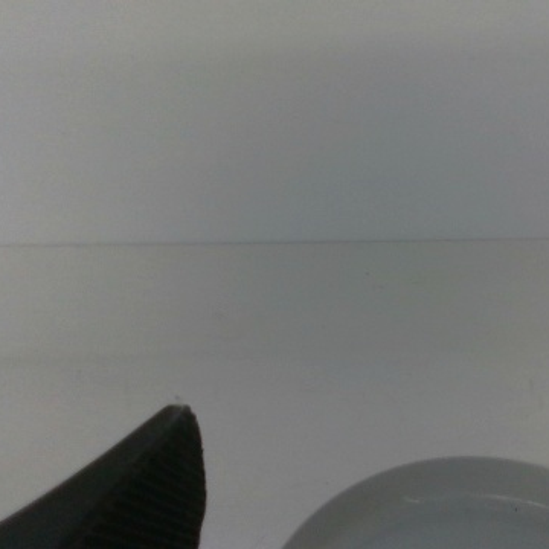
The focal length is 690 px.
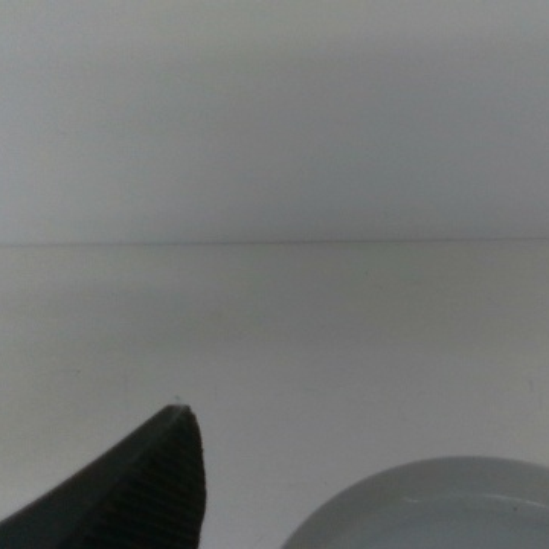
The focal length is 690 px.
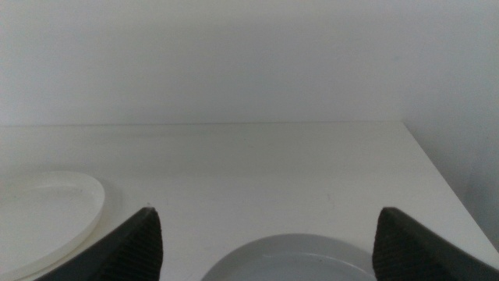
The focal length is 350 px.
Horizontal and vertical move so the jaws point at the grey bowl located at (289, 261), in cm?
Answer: 3 cm to the right and 15 cm down.
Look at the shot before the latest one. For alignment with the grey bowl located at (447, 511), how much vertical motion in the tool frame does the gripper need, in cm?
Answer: 15 cm down.
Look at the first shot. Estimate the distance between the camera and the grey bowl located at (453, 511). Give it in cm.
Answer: 34 cm.
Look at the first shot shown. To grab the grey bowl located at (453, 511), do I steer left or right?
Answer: Right.
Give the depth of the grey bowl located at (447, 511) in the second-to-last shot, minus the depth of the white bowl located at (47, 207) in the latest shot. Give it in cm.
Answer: -10 cm.
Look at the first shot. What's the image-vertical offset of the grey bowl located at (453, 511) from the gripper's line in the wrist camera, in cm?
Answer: 16 cm down.
